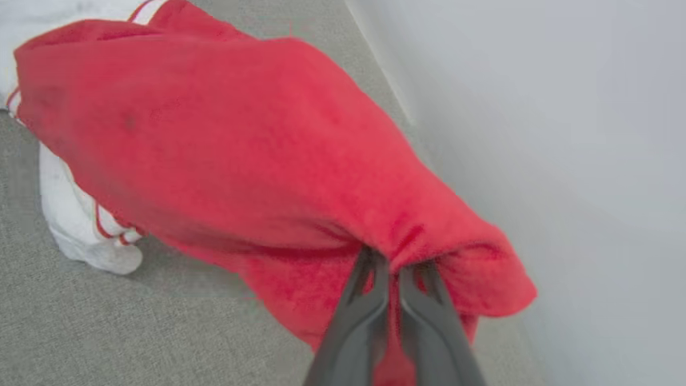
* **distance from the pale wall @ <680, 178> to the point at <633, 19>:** 5.9 inches
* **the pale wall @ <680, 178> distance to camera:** 12.6 inches
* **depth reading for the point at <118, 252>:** 9.2 inches
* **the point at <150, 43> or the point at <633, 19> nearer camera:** the point at <150, 43>
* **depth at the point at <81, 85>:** 7.4 inches
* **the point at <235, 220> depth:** 5.4 inches
